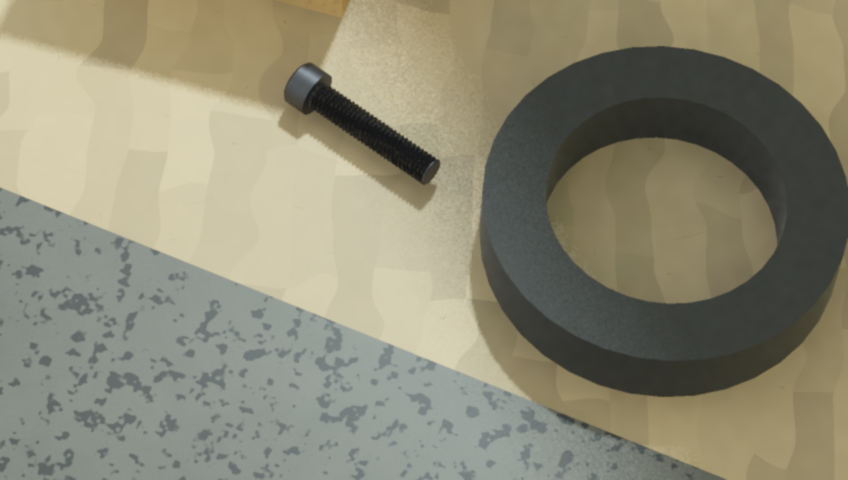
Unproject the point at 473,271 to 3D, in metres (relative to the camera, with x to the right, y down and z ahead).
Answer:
(0.016, 0.010, 0.876)

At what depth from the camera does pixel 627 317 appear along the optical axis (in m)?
0.84

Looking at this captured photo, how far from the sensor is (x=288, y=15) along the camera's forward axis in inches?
36.44

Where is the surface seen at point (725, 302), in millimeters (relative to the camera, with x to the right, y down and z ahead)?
(93, 19, 845)

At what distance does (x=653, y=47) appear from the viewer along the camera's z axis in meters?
0.89

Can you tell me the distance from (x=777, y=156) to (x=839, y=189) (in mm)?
22

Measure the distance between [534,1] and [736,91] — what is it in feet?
0.28

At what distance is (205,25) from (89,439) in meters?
0.16

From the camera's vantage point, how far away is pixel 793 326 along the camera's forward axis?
0.84 meters

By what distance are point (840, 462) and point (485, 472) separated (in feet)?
0.36

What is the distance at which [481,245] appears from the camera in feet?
2.88

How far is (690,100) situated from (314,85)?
12.2cm

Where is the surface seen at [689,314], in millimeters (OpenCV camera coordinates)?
(81, 23, 843)

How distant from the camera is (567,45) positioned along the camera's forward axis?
0.92m

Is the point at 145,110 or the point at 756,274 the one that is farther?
the point at 145,110

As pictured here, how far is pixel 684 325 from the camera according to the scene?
2.758 feet

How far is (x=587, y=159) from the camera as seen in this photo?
2.949ft

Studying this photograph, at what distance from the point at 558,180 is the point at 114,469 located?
17.4cm

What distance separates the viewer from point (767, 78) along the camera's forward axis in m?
0.89
